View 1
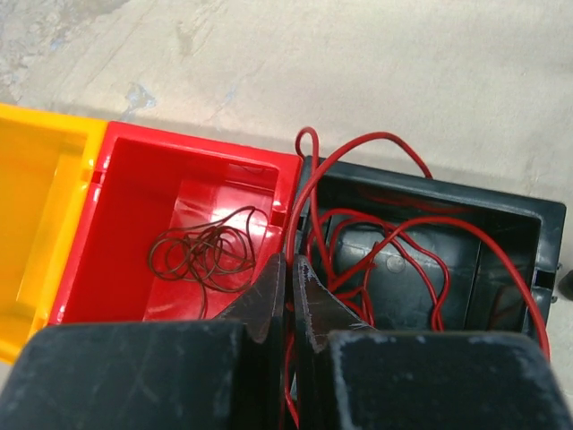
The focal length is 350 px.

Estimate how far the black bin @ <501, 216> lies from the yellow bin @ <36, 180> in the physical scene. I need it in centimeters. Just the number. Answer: 33.3
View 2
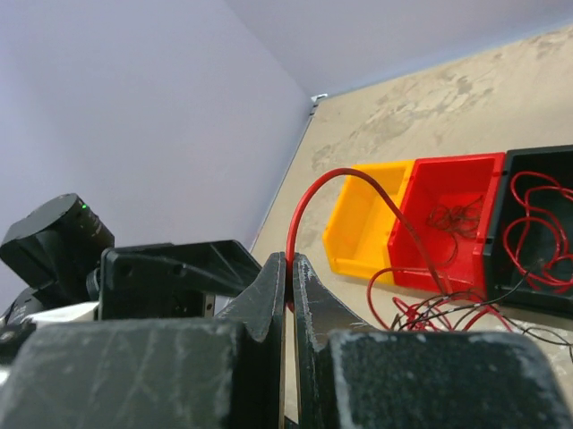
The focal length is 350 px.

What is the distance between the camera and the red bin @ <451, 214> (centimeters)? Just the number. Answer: 51.2
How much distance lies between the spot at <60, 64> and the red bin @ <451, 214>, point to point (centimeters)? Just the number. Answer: 70.1
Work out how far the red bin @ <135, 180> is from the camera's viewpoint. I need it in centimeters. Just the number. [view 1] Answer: 22.3
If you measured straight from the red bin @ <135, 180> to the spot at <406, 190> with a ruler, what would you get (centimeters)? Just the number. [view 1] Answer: 16.4
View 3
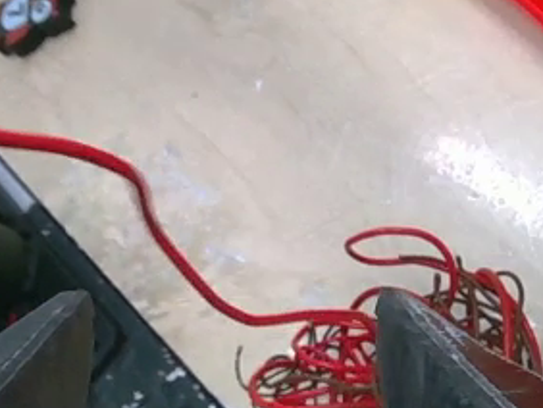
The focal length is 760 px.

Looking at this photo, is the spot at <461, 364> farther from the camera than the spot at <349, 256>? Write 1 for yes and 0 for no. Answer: 0
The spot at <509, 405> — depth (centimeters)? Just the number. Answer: 8.8
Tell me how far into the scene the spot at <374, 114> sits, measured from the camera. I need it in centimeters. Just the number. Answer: 39.2
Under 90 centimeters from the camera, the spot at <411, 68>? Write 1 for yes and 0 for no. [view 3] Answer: 1
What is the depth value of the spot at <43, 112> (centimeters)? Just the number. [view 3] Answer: 52.0
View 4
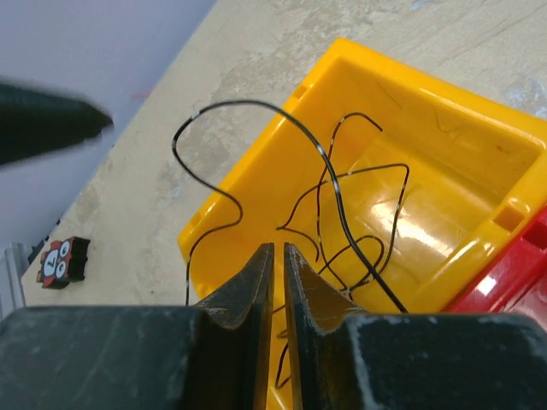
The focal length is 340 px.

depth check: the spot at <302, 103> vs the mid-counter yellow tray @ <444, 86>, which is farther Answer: spot at <302, 103>
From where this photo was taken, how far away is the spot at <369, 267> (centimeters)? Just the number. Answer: 19.7
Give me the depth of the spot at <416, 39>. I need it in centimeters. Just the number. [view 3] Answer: 39.5
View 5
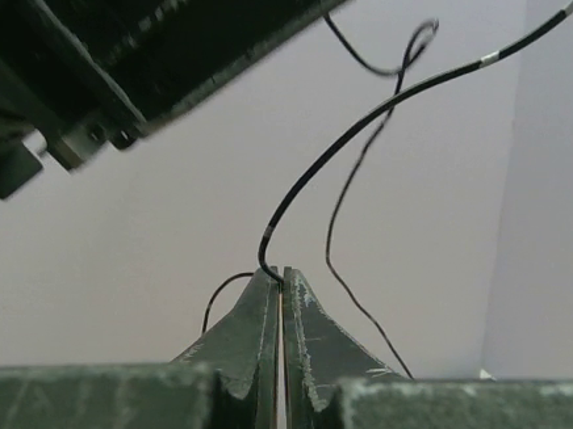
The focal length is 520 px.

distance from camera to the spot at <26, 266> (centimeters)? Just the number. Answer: 54.7
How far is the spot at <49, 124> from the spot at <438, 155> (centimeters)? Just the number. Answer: 61.3
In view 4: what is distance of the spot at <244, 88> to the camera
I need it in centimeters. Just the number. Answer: 32.1
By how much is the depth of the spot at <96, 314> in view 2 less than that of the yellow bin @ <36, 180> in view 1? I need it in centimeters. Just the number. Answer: 4.2
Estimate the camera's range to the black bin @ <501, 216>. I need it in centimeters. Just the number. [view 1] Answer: 16.2
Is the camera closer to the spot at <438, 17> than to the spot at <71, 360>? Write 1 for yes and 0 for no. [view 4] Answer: 0
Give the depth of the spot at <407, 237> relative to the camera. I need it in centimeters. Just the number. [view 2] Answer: 48.4
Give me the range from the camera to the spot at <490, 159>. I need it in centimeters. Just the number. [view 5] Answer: 72.5
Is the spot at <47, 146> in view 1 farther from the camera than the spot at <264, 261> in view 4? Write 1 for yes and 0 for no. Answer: 1
